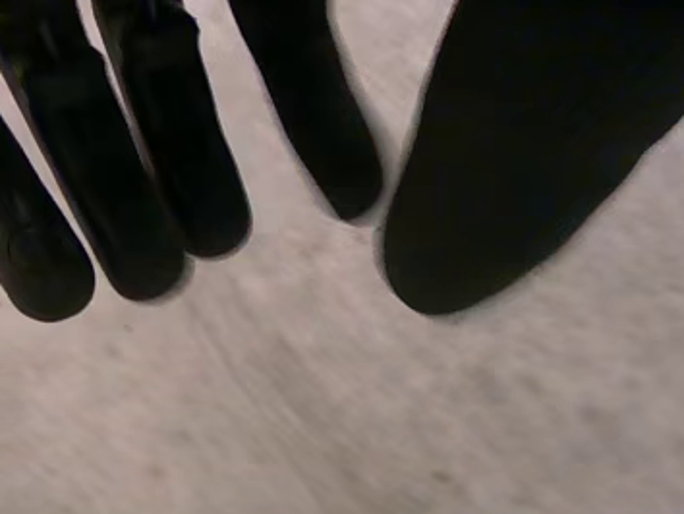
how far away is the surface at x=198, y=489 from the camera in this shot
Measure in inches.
19.9 inches.
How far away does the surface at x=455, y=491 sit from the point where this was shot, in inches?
21.2 inches.
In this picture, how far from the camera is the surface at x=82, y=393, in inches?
20.7 inches.
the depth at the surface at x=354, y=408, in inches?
21.9 inches.
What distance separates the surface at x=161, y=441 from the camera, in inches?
20.4 inches.
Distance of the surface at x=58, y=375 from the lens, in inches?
20.8 inches.
